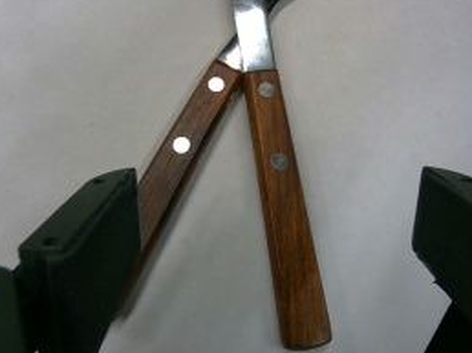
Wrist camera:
(1) What's the physical length of the wooden handle near (299, 295)? Roughly is fine. Tell me briefly.
Solution: The overall length of the wooden handle near (299, 295) works out to 10 centimeters.
(2) What distance is the wooden handle near (299, 295) from the camera at? Roughly is fine. Tell me briefly.
Solution: The distance from the camera to the wooden handle near (299, 295) is 13 centimeters.
